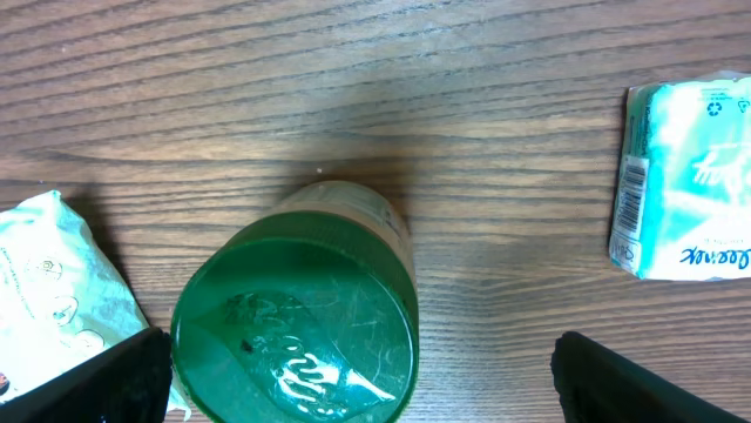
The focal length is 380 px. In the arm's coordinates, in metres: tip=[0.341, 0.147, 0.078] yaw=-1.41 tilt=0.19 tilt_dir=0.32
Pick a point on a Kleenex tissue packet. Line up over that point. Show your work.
Kleenex tissue packet: pixel (682, 212)
Going straight down, the gripper lands at: (371, 349)
Error right in the picture: about 0.113 m
Error up in the picture: about 0.023 m
Picture right, in the arm's axes = (cos(yaw), sin(yaw)) = (cos(-1.41), sin(-1.41)) = (0.160, -0.987)
Picture up, in the arm's axes = (-sin(yaw), cos(yaw)) = (0.987, 0.160)
Move = error right * picture right + error up * picture up = 0.113 * (0.160, -0.987) + 0.023 * (0.987, 0.160) = (0.041, -0.108) m
New position = tip + move = (0.341, 0.147) + (0.041, -0.108) = (0.382, 0.039) m
Distance to move = sqrt(0.041^2 + (-0.108)^2) = 0.116 m
Lined up before the move (within 0.02 m)? 0.116 >= 0.02, so no
